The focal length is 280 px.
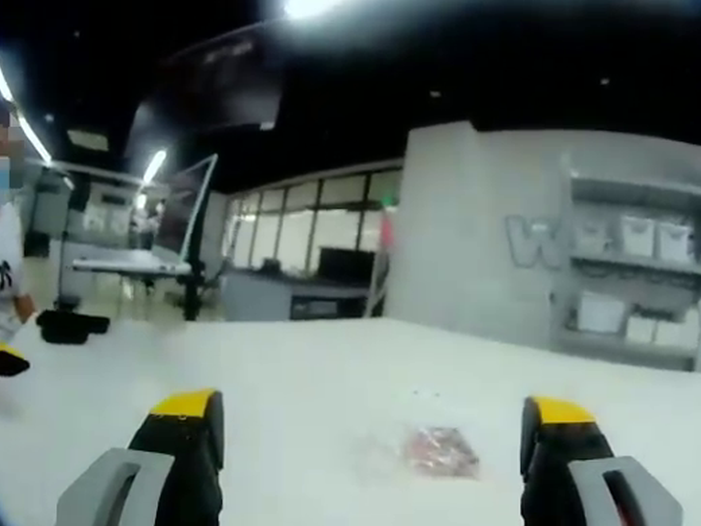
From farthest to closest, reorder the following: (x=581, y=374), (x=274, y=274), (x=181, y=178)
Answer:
(x=274, y=274) > (x=181, y=178) > (x=581, y=374)

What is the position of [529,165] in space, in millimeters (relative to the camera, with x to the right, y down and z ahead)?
(1542, -861, 2030)

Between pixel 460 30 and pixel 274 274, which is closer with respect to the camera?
pixel 460 30

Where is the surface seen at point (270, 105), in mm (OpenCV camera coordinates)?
(-166, -319, 503)

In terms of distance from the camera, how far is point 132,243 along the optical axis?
4.00 m

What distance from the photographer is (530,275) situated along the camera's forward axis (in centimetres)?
195.4

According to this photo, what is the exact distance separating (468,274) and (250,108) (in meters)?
2.20

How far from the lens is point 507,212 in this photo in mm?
2129

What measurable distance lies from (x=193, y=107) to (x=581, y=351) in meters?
2.56

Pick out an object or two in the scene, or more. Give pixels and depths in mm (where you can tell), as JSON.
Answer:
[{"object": "white table", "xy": [321, 378], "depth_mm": 443}, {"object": "small clear resealable bag", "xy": [440, 448]}]

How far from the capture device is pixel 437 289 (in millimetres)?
2461

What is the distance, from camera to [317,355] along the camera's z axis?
56.0 cm

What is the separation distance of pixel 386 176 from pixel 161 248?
11.295 feet

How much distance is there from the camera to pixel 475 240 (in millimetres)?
2291

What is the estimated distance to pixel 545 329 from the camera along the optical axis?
180.5 cm

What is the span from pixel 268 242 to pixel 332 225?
1.53 metres

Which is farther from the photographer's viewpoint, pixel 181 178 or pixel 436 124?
pixel 436 124

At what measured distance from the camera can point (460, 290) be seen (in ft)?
7.62
